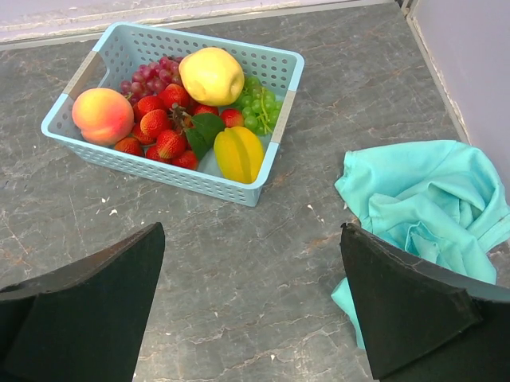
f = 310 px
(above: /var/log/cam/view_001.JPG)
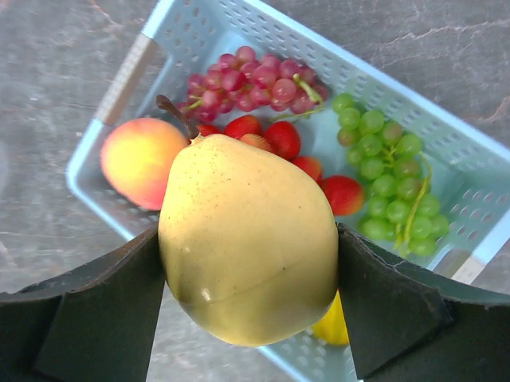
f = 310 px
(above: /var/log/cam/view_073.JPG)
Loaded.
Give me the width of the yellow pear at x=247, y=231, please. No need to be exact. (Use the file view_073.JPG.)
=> 68 mm
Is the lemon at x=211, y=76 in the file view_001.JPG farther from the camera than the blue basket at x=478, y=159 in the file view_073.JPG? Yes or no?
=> yes
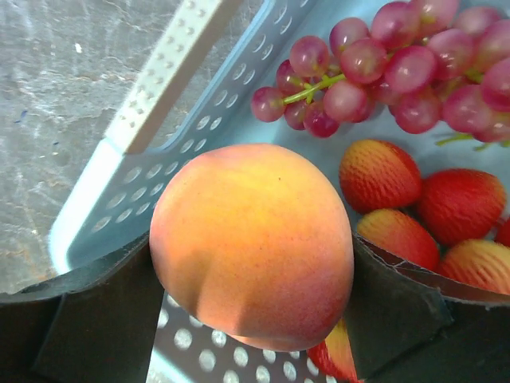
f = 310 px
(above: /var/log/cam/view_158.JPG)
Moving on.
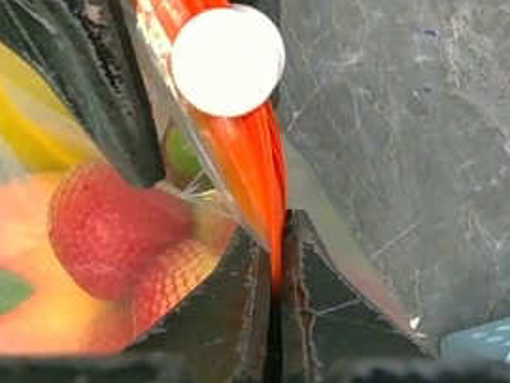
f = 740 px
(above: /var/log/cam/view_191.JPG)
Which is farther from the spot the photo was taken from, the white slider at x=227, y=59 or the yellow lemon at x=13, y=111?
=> the yellow lemon
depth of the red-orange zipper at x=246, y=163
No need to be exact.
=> 114 mm
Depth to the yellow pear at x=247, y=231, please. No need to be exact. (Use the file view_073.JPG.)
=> 103 mm
